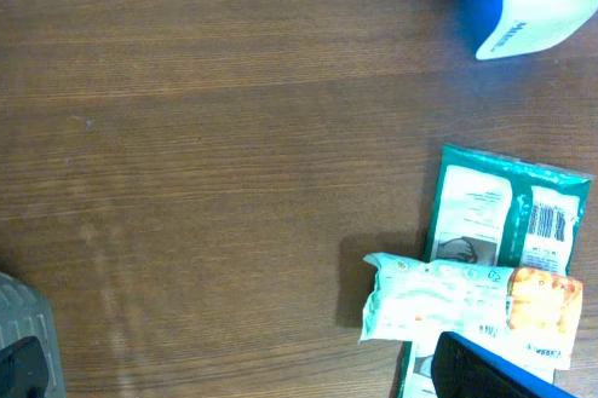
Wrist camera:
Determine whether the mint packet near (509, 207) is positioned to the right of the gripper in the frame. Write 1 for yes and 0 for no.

1

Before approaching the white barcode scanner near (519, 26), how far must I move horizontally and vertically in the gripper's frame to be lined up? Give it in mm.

242 right, 74 up

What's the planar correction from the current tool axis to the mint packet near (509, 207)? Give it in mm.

244 right, 75 down

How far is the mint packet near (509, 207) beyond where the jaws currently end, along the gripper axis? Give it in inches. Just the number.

10.0

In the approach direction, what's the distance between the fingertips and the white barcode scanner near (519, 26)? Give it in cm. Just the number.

30.8

